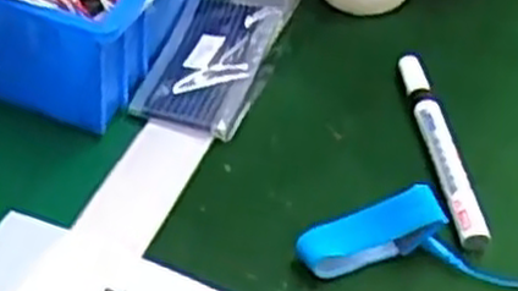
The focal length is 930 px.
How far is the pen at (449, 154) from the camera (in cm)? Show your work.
Opposite edges: (406, 55), (480, 251)
Real size across the line of sight ≈ 12.1 cm
Apparent size = √((480 - 406)² + (251 - 55)²) = 210 px
Depth = focal length × real size / apparent size = 930 × 12.1 / 210 = 53.6 cm
